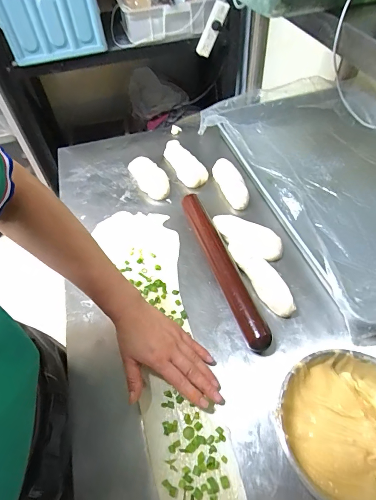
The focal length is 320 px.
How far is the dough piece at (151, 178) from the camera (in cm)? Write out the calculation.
Endpoints: (131, 161), (168, 195)
Actual size ≈ 11.1 cm
Size in the image = √((168 − 131)² + (195 − 161)²) = 50 px
Depth = focal length × actual size / size in the image = 320 × 11.1 / 50 = 71.0 cm
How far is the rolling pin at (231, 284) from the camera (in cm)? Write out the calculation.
Endpoints: (187, 194), (265, 351)
Actual size ≈ 30.1 cm
Size in the image = √((265 − 187)² + (351 − 194)²) = 175 px
Depth = focal length × actual size / size in the image = 320 × 30.1 / 175 = 55.0 cm
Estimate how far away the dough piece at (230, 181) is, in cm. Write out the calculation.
Endpoints: (217, 159), (245, 208)
Actual size ≈ 11.8 cm
Size in the image = √((245 − 217)² + (208 − 159)²) = 56 px
Depth = focal length × actual size / size in the image = 320 × 11.8 / 56 = 67.4 cm
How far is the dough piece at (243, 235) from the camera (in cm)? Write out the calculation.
Endpoints: (212, 219), (282, 251)
Actual size ≈ 14.4 cm
Size in the image = √((282 − 212)² + (251 − 219)²) = 77 px
Depth = focal length × actual size / size in the image = 320 × 14.4 / 77 = 59.8 cm
